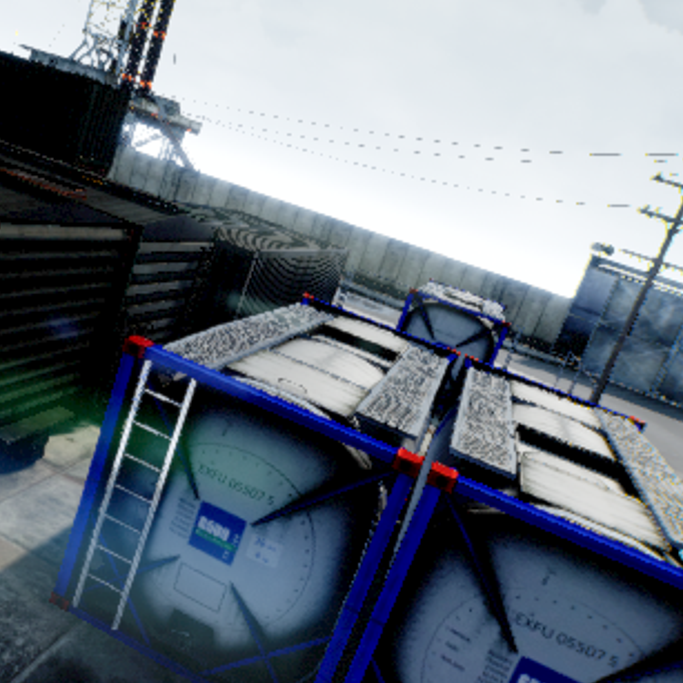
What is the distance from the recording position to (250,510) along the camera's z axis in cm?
660

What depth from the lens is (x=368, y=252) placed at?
4516 cm

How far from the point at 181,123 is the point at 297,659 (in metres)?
60.0

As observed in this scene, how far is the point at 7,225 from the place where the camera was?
7796 millimetres

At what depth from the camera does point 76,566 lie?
7.16m

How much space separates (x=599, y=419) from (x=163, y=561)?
7.33 metres

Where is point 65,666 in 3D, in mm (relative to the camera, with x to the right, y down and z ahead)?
(-2629, 3084, 6447)

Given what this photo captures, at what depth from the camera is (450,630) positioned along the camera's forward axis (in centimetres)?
643

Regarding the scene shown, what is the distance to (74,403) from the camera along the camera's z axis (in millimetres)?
11084

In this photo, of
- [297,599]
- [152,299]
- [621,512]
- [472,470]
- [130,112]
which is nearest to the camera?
[297,599]

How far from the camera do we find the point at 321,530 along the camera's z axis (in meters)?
6.60

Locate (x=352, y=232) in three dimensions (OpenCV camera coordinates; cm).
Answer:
(43, -683, 4520)

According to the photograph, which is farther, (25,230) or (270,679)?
(25,230)

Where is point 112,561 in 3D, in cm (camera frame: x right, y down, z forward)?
(-236, 225, 700)

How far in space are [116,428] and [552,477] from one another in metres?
4.38

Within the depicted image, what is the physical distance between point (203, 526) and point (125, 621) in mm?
1595

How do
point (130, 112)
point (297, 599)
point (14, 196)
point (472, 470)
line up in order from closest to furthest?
point (297, 599), point (472, 470), point (14, 196), point (130, 112)

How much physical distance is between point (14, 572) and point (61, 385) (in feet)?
12.0

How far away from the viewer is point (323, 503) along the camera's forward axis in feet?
21.6

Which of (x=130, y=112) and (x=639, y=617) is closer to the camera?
(x=639, y=617)

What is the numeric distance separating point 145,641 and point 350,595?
2260mm

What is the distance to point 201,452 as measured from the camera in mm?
6703
